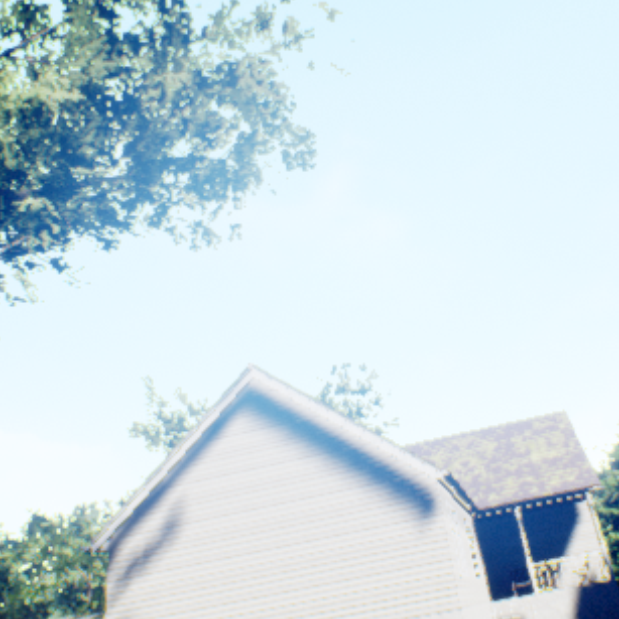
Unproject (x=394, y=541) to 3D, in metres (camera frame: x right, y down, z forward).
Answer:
(2.49, 6.41, 18.41)

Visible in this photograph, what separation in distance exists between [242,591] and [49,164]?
13.2m

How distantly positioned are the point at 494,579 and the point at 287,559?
1348cm

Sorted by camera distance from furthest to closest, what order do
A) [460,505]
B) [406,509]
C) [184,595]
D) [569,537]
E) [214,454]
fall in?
1. [569,537]
2. [460,505]
3. [214,454]
4. [184,595]
5. [406,509]

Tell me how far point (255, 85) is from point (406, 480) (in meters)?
11.7

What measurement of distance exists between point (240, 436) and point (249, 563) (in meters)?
3.67

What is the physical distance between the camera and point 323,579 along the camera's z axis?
735 inches

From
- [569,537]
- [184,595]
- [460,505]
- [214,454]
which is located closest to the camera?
[184,595]

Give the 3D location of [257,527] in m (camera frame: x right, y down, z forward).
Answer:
(-1.36, 6.31, 19.86)

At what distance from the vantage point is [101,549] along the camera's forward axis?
821 inches

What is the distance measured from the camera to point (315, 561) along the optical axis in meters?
18.9

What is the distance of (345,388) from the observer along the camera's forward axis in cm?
4541

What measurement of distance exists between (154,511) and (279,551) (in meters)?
4.30

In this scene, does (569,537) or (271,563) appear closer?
(271,563)

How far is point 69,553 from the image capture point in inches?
3253

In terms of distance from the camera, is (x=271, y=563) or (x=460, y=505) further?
(x=460, y=505)

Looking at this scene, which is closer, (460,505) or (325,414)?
(325,414)

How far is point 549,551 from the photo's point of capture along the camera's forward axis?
91.9ft

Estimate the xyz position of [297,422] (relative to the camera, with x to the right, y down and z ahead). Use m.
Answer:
(-0.22, 3.46, 20.67)

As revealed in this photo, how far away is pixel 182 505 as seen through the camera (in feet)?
68.6

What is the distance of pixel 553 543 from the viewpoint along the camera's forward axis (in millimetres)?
28078

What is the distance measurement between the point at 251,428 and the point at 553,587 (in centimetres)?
1601

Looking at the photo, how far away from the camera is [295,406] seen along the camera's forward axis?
20897 millimetres
